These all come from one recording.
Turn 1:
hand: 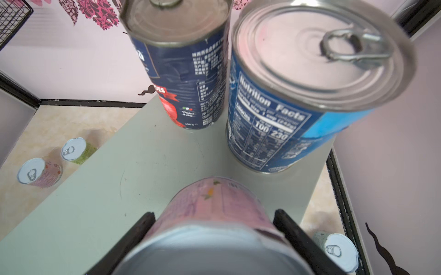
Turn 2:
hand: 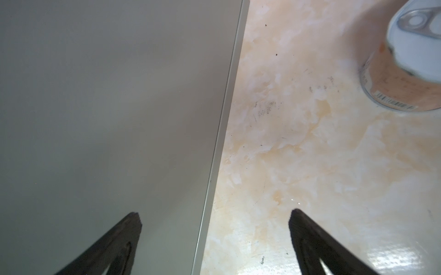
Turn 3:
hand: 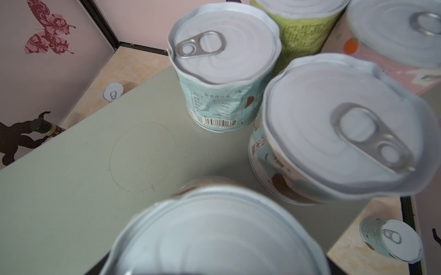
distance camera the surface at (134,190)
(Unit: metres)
0.128
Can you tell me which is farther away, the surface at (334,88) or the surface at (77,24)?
surface at (77,24)
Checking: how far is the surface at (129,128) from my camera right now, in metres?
0.151
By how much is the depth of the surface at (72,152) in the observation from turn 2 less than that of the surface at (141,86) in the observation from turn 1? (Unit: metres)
0.506
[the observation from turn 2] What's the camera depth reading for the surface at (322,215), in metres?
0.166
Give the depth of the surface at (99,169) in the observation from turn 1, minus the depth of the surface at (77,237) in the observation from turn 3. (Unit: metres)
0.049
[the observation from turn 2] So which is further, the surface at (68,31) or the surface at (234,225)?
surface at (234,225)
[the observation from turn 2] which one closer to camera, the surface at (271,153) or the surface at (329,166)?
surface at (329,166)
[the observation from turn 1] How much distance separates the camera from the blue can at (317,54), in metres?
0.076
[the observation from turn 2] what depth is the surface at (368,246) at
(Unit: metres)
0.146
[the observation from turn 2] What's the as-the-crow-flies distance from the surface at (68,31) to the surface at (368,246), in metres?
0.276
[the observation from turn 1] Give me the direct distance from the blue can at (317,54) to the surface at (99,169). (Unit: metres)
0.208
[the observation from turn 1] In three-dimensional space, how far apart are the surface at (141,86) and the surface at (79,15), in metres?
0.242
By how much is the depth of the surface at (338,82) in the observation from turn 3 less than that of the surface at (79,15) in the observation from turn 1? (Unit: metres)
0.308
